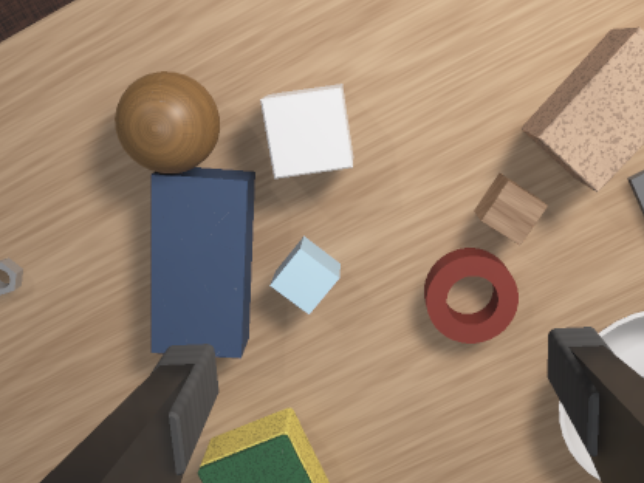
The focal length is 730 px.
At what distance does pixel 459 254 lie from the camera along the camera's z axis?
0.44 metres

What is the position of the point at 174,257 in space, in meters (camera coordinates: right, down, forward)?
(-0.086, 0.009, 0.431)

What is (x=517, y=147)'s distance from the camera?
1.430ft

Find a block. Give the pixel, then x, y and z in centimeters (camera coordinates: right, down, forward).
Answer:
(307, 130), at (-0.8, -6.0, 39.6)

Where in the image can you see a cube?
(305, 274)

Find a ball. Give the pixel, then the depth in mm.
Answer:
(167, 123), 387 mm

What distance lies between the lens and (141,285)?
47.1 centimetres

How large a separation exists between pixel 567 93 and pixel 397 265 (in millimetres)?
147

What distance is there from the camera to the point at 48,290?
0.47 metres

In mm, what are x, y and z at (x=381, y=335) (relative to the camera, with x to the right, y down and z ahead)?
(39, 61, 472)

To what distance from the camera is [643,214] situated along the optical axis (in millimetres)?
442

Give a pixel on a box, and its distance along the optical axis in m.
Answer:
[609,106], 0.382 m

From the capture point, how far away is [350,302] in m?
0.47

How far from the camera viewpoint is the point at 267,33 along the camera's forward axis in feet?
1.40

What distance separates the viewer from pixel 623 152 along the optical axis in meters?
0.39
